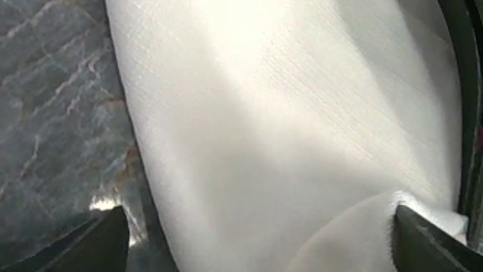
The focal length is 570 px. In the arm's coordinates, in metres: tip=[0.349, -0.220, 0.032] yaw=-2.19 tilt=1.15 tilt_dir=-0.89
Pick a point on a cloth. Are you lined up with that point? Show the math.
Cloth: pixel (282, 42)
Going straight down, the gripper lands at: (227, 225)
Gap right in the image ≈ 0.020 m
Gap up in the image ≈ 0.058 m
Image right, in the arm's axes = (cos(yaw), sin(yaw)) = (cos(-2.19), sin(-2.19)) = (-0.580, -0.814)
Image up, in the arm's axes = (-sin(yaw), cos(yaw)) = (0.814, -0.580)
Move = gap right × image right + gap up × image up = 0.020 × (-0.580, -0.814) + 0.058 × (0.814, -0.580) = (0.036, -0.050) m
New position = tip + move = (0.349, -0.220) + (0.036, -0.050) = (0.385, -0.270) m
Length of the move = √(0.036² + (-0.050)²) = 0.062 m
Lined up (within 0.02 m)? 0.062 ≥ 0.02, so no
